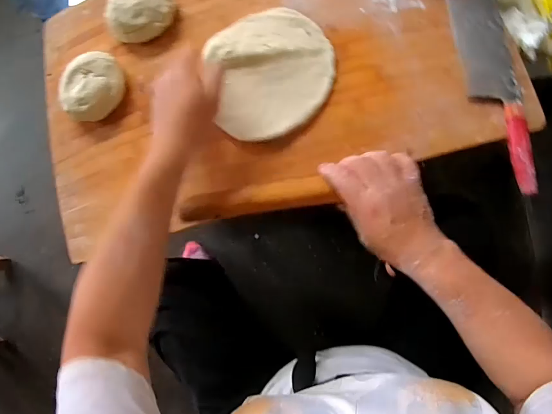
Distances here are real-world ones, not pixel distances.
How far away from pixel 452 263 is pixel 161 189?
0.280m

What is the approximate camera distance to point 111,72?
47.6 cm

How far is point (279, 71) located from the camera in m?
0.459

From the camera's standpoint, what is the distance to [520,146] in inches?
16.21

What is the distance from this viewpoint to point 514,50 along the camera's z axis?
0.440 meters

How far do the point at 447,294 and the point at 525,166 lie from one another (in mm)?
205

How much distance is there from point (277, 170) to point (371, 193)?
13.8 centimetres

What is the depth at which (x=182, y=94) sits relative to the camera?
14.77 inches

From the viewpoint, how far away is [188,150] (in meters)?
0.376

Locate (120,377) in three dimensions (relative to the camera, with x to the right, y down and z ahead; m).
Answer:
(-0.127, 0.135, 0.280)

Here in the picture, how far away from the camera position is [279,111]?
0.461m

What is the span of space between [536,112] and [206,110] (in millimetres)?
413

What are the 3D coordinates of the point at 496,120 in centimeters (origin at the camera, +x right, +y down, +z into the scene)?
(27.7, -11.6, 43.5)

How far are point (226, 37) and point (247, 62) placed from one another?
0.047 metres

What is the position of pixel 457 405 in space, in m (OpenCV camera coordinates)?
(0.144, 0.156, 0.261)

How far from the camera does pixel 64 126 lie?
502mm

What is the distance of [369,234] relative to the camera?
36.9cm
